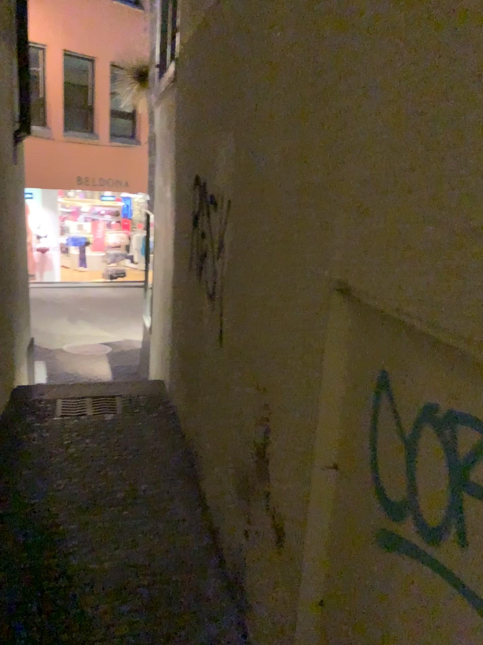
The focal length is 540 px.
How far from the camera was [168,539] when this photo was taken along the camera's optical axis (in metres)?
2.69

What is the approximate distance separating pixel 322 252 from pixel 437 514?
0.67 m

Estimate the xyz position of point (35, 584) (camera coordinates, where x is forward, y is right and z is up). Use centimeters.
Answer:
(236, -91, -118)

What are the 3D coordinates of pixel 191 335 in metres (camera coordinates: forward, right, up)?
(3.37, -0.31, -0.12)

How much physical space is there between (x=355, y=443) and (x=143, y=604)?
4.69 ft

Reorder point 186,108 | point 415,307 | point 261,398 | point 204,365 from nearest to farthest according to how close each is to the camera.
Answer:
point 415,307 < point 261,398 < point 204,365 < point 186,108

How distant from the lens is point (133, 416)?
13.7ft

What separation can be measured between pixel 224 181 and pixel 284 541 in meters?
1.53

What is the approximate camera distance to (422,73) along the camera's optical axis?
949 mm

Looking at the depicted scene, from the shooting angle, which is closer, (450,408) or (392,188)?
(450,408)

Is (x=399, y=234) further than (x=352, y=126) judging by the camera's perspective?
No

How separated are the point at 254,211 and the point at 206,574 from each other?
164 centimetres

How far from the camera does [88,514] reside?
2.88 m

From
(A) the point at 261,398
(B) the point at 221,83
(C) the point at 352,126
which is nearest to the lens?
(C) the point at 352,126

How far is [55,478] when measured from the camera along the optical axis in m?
3.22

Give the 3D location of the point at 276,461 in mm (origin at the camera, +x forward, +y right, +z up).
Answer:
(1701, 115, -462)

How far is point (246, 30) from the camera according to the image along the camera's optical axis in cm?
199

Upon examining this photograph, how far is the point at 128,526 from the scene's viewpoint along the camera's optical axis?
9.15 feet

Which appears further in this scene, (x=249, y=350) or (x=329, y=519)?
(x=249, y=350)

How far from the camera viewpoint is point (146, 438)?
150 inches

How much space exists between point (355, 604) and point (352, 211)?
0.99m

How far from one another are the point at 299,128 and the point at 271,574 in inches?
54.9

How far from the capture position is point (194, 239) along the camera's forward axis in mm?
3219
